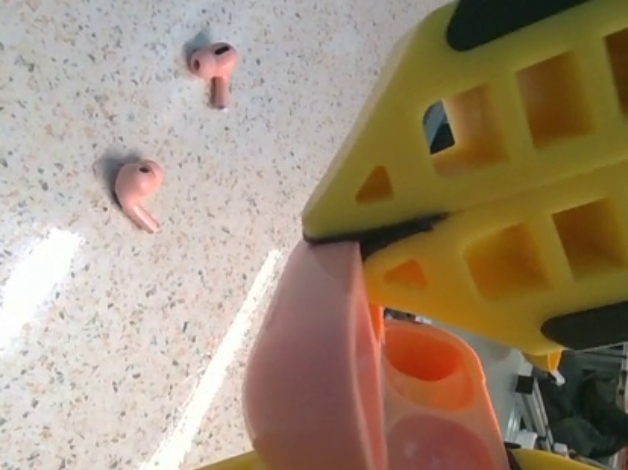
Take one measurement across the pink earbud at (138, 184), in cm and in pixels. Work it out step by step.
Actual size ≈ 2.7 cm
Edges: (135, 223), (141, 162)
Apparent size = √((141 - 135)² + (223 - 162)²) = 61 px
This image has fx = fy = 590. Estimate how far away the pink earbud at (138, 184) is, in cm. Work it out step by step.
Depth = focal length × actual size / apparent size = 590 × 2.7 / 61 = 26.1 cm
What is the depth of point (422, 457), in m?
0.080
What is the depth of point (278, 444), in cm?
6.4
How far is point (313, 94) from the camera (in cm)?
37.2
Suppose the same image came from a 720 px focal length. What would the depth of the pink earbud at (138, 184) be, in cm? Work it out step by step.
Depth = focal length × actual size / apparent size = 720 × 2.7 / 61 = 31.9 cm
